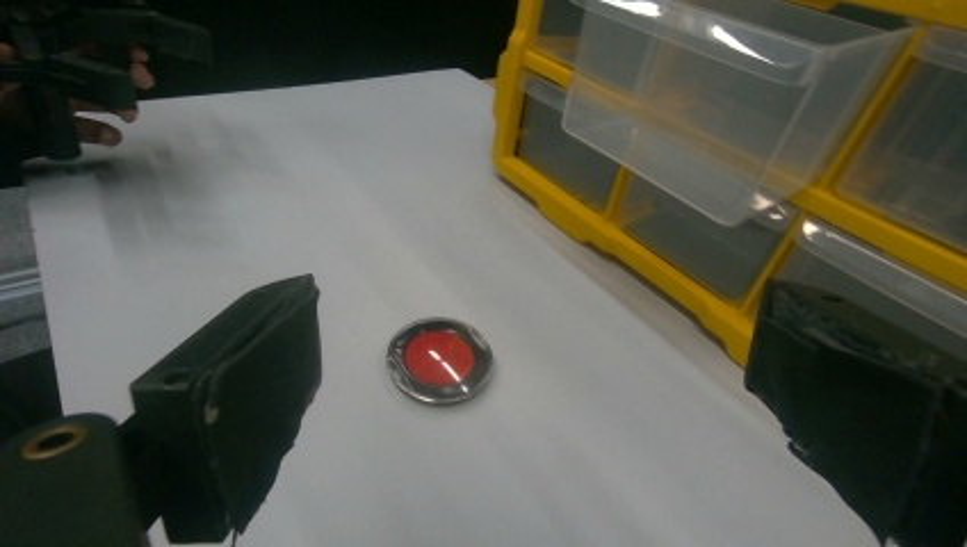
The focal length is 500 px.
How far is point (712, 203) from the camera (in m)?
0.228
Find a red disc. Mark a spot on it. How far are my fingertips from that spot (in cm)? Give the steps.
Where the fingertips would meet: pixel (522, 302), depth ≈ 11.2 cm
Red disc: pixel (439, 358), depth ≈ 28.6 cm
Forward = object depth - fingertip depth = 28.6 - 11.2 = 17.4 cm
Right of the fingertips ≈ -3.4 cm
Down from the fingertips ≈ 4.3 cm
Straight-line distance = sqrt(forward^2 + right^2 + down^2) = sqrt(17.4^2 + (-3.4)^2 + 4.3^2) = 18.2 cm
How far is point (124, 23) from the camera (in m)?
0.344
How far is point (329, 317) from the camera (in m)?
0.310
